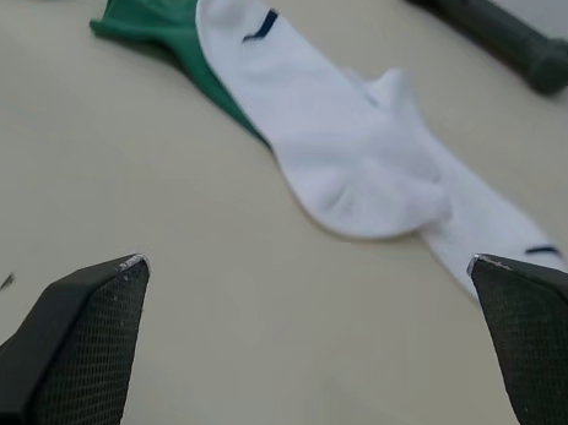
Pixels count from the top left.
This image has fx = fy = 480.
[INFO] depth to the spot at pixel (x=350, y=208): 9.5 inches
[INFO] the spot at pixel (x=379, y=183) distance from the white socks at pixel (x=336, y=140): 1.4 inches
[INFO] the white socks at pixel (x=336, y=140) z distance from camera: 10.6 inches
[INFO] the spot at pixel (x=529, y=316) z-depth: 3.2 inches
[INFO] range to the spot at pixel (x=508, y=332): 3.5 inches
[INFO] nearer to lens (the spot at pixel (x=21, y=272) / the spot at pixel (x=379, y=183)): The spot at pixel (x=21, y=272)
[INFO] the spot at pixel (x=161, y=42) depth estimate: 11.4 inches
